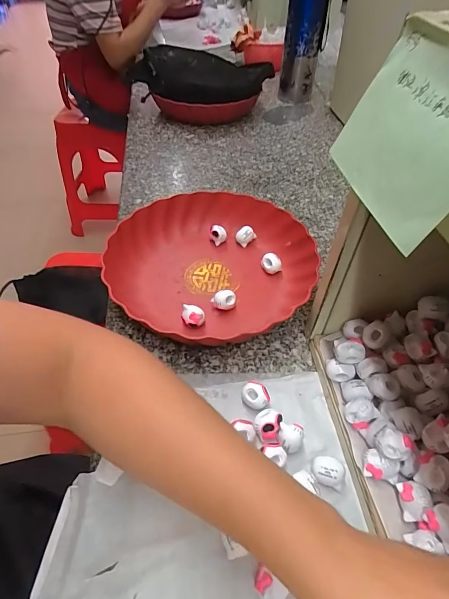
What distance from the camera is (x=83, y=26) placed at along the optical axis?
106.2cm

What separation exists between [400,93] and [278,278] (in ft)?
0.93

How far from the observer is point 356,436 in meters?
0.30

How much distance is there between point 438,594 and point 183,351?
0.27m

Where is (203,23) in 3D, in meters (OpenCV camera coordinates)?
(-0.089, -1.154, 1.471)

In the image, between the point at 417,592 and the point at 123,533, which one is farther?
the point at 123,533

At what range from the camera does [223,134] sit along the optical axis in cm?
74.0

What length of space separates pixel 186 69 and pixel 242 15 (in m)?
0.95

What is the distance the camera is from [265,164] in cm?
65.3

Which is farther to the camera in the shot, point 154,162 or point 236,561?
point 154,162

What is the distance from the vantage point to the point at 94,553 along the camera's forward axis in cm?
24.7

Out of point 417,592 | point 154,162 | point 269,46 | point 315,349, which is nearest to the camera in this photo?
point 417,592

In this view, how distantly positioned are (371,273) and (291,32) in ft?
2.47

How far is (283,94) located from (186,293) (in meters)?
0.71

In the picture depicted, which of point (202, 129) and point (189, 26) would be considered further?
point (189, 26)

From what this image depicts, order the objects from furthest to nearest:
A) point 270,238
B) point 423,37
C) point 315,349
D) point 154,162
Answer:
point 154,162 > point 270,238 > point 315,349 > point 423,37

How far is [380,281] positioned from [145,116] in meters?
0.71

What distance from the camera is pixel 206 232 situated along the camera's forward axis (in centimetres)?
49.2

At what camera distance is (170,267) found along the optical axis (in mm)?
452

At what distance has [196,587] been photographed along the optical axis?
24.0 cm

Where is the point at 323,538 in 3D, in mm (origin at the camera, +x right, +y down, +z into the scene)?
(46, 112, 165)

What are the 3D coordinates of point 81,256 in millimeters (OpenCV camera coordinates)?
(-344, -103, 850)

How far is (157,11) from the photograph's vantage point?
1299 millimetres
